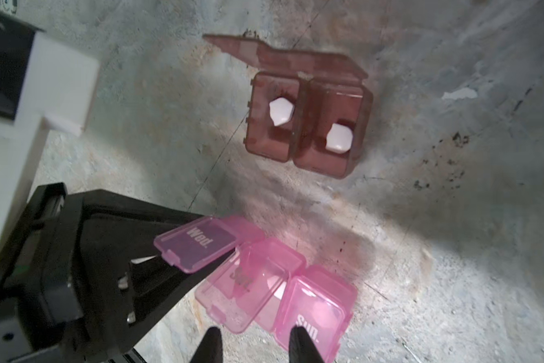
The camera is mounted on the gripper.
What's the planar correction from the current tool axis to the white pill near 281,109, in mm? The gripper should go 17mm to the right and 56mm up.
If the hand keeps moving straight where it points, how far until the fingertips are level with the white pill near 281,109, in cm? Close to 8.9cm.
